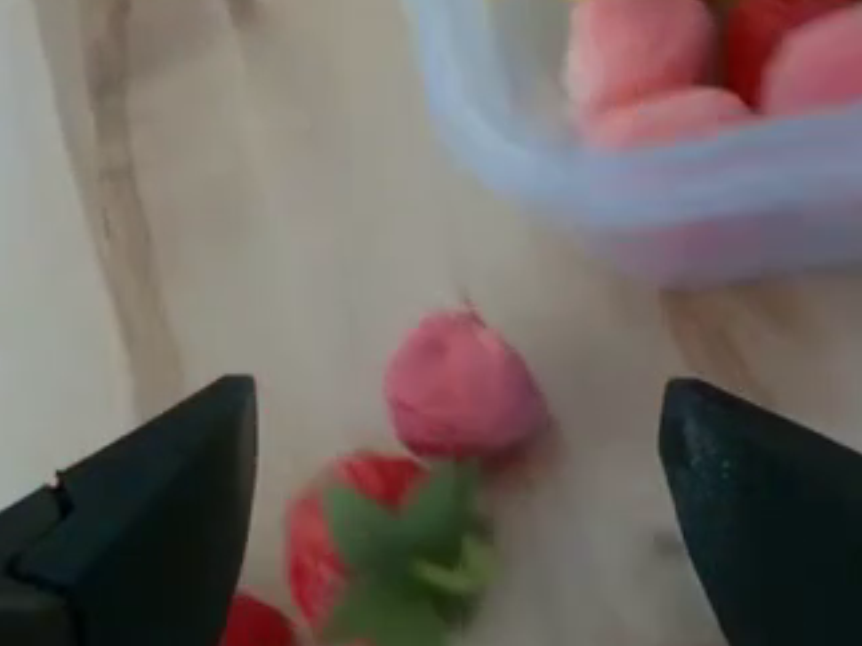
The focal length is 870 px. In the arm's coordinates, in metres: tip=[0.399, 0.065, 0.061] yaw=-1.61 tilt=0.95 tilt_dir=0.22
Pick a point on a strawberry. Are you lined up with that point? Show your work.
Strawberry: pixel (380, 559)
Where the gripper would land, going straight down: (547, 521)
Offset right in the image ≈ -0.022 m
Offset up in the image ≈ -0.010 m
Image right, in the arm's axes = (cos(yaw), sin(yaw)) = (cos(-1.61), sin(-1.61)) = (-0.039, -0.999)
Image up, in the arm's axes = (-sin(yaw), cos(yaw)) = (0.999, -0.039)
Move = offset right × image right + offset up × image up = -0.022 × (-0.039, -0.999) + (-0.010) × (0.999, -0.039) = (-0.009, 0.022) m
New position = tip + move = (0.399, 0.065) + (-0.009, 0.022) = (0.390, 0.087) m
Length of the move = √((-0.009)² + 0.022²) = 0.024 m
Lined up (within 0.02 m)? 0.024 ≥ 0.02, so no
